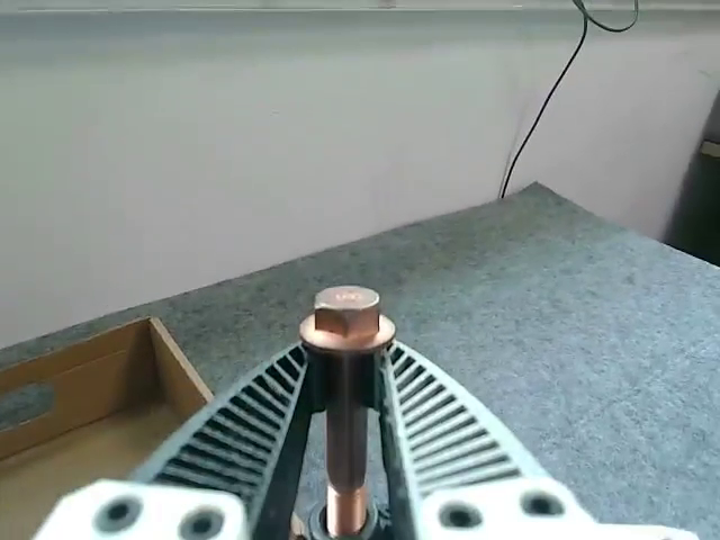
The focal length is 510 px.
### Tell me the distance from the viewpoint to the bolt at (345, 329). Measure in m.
0.112 m

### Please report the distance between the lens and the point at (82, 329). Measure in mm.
407 mm

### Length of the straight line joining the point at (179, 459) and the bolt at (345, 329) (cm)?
4.3 cm

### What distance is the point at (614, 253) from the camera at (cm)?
56.3 cm

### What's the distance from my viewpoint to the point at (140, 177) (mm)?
384 mm

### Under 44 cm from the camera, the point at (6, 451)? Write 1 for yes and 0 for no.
1

